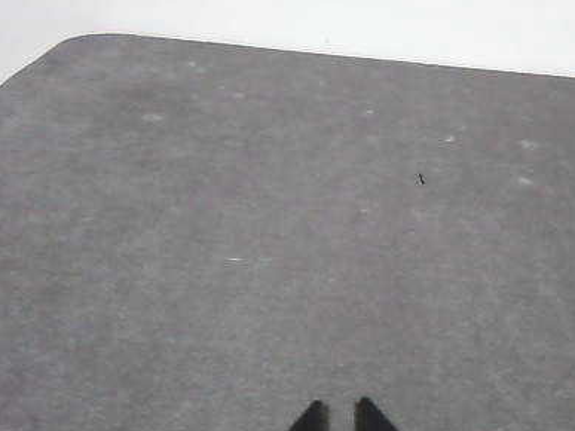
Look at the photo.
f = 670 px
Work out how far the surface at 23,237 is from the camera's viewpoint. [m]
It's 0.390 meters away.
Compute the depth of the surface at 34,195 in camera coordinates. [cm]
Roughly 43.2 centimeters from the viewpoint.
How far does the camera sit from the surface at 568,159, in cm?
Looks like 52.4 centimeters.
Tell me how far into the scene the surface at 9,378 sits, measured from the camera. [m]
The surface at 9,378 sits about 0.294 meters away.
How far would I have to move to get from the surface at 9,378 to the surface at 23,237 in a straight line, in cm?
11.6 centimeters
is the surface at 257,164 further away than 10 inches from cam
Yes.
